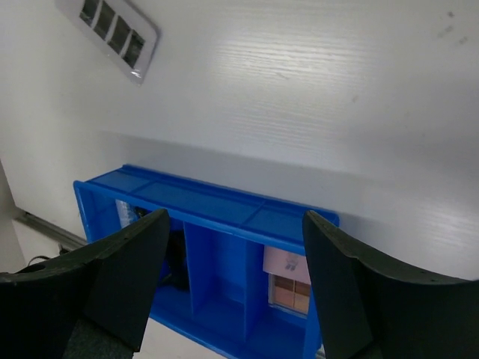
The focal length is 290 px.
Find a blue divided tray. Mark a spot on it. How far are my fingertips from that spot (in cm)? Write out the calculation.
Where the fingertips would meet: pixel (234, 215), depth ≈ 14.9 cm
Blue divided tray: pixel (225, 313), depth ≈ 41.7 cm
Ahead = object depth - fingertip depth = 41.7 - 14.9 = 26.8 cm
Right of the fingertips ≈ -2.3 cm
Down from the fingertips ≈ 17.5 cm
Total distance = sqrt(ahead^2 + right^2 + down^2) = sqrt(26.8^2 + (-2.3)^2 + 17.5^2) = 32.1 cm
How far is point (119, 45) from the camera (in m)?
0.380
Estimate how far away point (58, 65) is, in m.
0.453
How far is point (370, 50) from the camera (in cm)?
25.1
